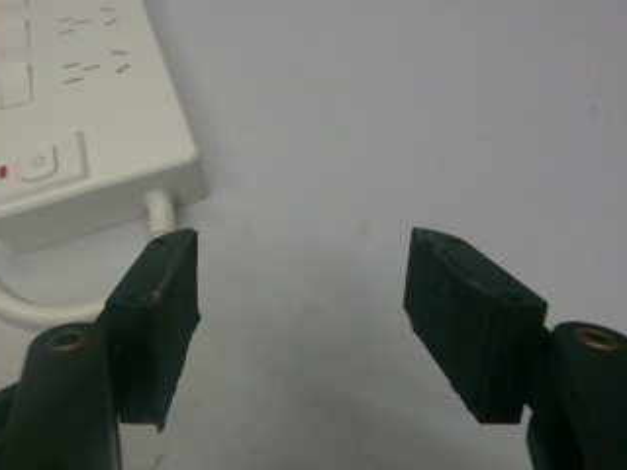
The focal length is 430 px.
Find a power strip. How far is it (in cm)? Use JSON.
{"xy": [87, 138], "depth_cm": 18.3}
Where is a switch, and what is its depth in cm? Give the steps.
Pixel: (38, 161)
Edge pixels: (20, 169), (55, 157)
Apparent size = √((55 - 20)² + (169 - 157)²) = 37 px
Actual size ≈ 1.5 cm
Depth = focal length × actual size / apparent size = 430 × 1.5 / 37 = 17.4 cm
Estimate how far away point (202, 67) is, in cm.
25.6
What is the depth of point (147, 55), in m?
0.219
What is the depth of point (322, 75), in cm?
24.4
